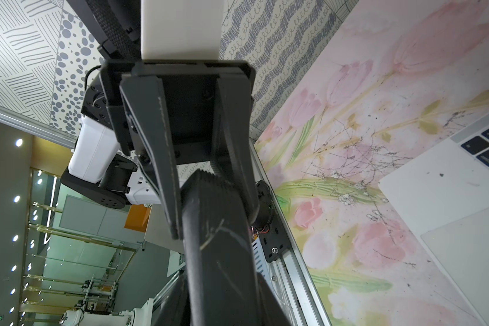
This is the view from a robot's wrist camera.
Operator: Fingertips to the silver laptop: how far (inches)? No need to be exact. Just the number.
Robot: 12
